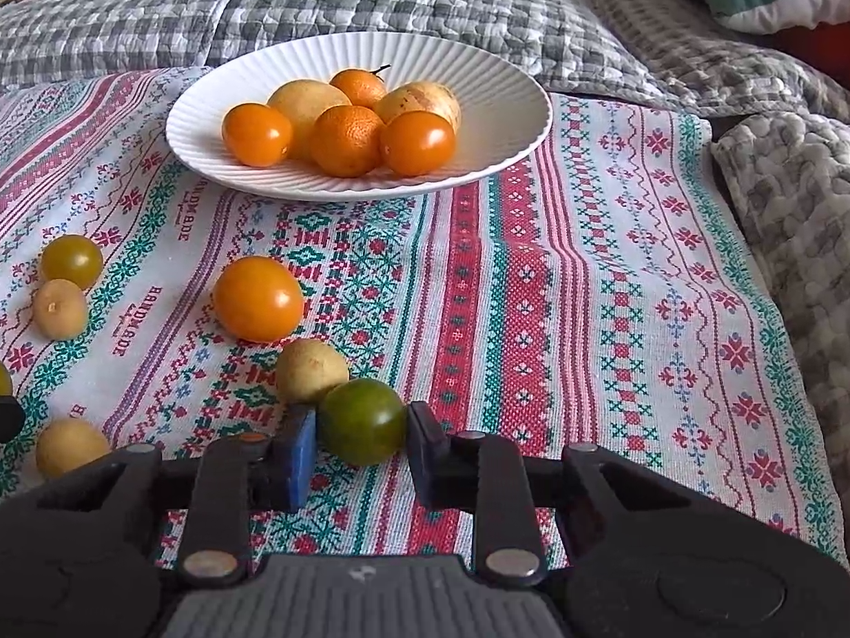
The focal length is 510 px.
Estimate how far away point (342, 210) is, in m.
0.237
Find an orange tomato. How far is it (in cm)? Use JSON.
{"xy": [258, 300], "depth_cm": 18.9}
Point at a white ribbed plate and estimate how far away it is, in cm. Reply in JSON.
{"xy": [489, 83], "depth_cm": 29.6}
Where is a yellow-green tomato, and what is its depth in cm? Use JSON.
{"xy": [72, 262], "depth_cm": 21.3}
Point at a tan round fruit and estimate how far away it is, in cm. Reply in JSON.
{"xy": [311, 370], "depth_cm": 16.6}
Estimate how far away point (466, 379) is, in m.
0.183
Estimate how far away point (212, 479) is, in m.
0.079
